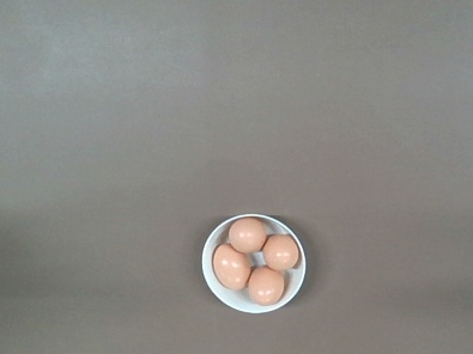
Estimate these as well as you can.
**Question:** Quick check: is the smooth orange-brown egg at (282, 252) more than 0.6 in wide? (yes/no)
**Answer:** yes

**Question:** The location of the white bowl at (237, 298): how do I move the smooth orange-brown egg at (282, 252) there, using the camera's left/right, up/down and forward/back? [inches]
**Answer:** left by 2.1 in, down by 2.2 in and forward by 1.3 in

